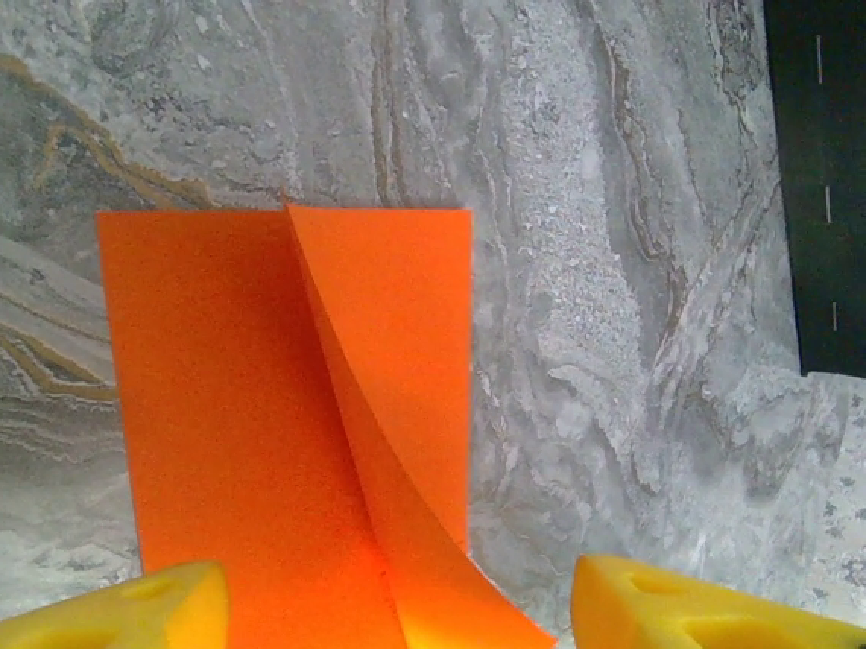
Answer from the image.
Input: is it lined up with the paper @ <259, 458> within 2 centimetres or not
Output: no
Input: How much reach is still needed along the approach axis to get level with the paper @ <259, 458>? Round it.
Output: 4 centimetres
